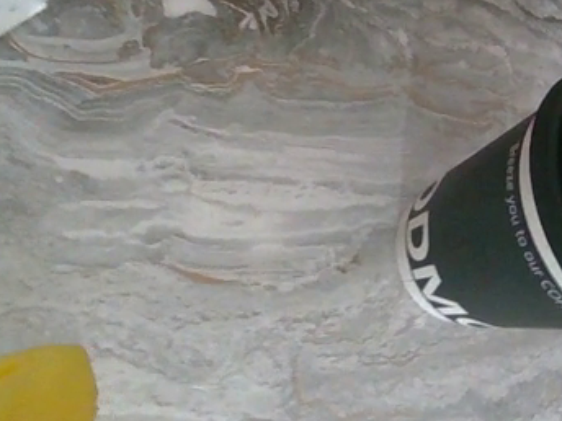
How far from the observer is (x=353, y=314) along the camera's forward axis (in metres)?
0.260

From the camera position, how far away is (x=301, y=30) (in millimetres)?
282

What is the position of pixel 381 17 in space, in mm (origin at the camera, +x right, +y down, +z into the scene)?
(48, -94, 300)

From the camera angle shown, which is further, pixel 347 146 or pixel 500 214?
pixel 347 146

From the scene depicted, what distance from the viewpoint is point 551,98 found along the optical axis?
183 mm

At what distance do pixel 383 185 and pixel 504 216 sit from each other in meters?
0.091

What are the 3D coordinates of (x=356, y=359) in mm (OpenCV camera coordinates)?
(30, 58, 256)

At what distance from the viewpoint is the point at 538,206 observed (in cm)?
17.6

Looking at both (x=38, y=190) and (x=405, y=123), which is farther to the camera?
(x=405, y=123)

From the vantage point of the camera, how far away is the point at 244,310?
245mm

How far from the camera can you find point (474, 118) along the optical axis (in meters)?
0.307

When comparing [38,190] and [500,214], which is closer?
[500,214]

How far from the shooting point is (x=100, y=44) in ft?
0.811

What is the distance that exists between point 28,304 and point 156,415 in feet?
0.179

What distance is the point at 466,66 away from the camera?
31.4cm

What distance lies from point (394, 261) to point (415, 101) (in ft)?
0.257

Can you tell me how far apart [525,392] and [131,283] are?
17.5cm

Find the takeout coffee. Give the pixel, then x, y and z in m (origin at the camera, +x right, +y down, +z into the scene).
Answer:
(531,222), at (0.072, 0.004, 0.179)
